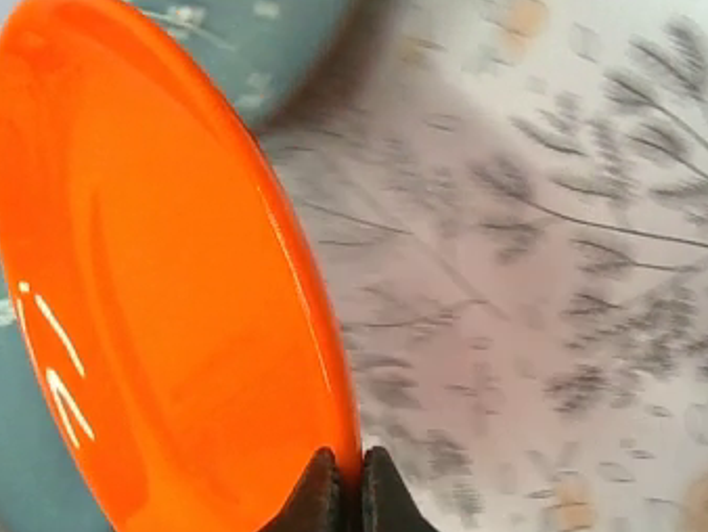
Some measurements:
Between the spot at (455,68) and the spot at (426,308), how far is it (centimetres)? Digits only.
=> 7.6
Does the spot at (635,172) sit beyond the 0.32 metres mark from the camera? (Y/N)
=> N.
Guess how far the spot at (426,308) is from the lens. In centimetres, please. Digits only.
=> 26.7
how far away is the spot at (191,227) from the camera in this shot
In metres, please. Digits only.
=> 0.179
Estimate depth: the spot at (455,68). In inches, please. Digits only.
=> 10.4
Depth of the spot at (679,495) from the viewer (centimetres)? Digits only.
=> 20.4
